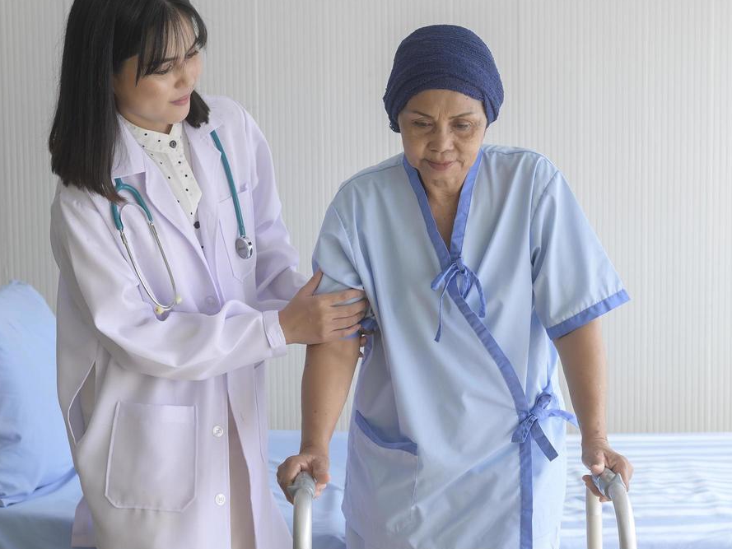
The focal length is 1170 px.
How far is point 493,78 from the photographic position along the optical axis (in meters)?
1.58

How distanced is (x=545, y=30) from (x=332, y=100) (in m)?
0.56

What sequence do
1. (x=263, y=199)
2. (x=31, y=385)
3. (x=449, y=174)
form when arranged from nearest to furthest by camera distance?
(x=449, y=174), (x=263, y=199), (x=31, y=385)

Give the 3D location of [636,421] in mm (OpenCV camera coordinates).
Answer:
(702, 381, 3011)

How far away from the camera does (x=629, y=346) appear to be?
299 cm

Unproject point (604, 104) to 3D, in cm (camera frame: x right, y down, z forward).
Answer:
(60, -43, 294)

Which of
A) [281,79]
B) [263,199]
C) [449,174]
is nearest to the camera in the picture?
[449,174]

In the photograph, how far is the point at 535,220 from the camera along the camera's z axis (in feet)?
5.28

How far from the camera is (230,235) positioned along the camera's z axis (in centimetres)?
182

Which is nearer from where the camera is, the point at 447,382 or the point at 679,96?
the point at 447,382

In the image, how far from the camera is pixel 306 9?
292 centimetres

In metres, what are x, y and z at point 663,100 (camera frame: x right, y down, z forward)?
(0.75, -0.44, 2.93)

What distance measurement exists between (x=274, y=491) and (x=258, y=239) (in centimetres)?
63

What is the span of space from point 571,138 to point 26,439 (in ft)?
4.97

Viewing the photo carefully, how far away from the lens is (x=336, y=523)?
210 cm

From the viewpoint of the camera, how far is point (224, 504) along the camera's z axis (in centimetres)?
174

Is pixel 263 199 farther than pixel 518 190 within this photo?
Yes

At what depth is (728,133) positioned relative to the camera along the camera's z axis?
2941 millimetres

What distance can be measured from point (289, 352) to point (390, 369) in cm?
142

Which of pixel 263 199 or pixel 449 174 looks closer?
pixel 449 174

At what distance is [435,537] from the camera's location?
1607 mm

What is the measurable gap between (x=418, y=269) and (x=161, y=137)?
46 centimetres

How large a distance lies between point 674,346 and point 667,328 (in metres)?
0.05
